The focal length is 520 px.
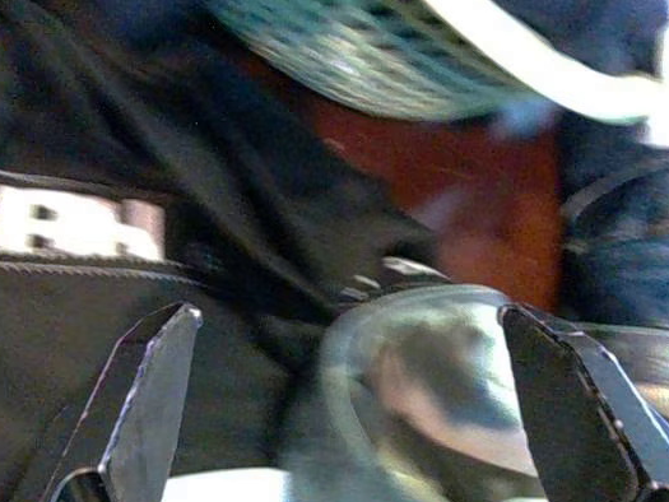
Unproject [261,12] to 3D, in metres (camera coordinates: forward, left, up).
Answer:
(0.171, 0.024, 0.079)

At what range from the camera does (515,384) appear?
105 millimetres

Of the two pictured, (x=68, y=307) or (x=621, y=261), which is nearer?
(x=68, y=307)

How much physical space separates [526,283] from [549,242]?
0.034 m

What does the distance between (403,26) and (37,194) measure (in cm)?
11.2

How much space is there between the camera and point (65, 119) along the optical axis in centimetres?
13.6

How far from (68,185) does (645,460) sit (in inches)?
5.39

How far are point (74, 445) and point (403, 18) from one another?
13.6 cm

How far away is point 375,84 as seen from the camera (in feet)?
0.654

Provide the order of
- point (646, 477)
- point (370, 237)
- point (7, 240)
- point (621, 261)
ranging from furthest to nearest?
point (621, 261) > point (370, 237) > point (7, 240) > point (646, 477)

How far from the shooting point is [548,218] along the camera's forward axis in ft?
1.005

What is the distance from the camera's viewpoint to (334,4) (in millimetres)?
156

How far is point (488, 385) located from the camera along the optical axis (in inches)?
5.15

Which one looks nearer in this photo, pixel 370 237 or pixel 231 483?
pixel 231 483

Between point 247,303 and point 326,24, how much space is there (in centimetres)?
9.3

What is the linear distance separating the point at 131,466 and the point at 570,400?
2.60 inches

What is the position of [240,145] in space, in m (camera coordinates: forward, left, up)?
(0.161, 0.029, 0.033)

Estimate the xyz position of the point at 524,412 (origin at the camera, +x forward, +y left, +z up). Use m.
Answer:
(0.100, -0.036, -0.031)

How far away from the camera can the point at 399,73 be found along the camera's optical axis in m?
0.186

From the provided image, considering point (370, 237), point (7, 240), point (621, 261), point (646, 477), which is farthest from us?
point (621, 261)

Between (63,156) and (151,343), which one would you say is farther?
(63,156)

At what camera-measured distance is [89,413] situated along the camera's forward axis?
70 millimetres

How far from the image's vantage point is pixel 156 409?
0.081 m
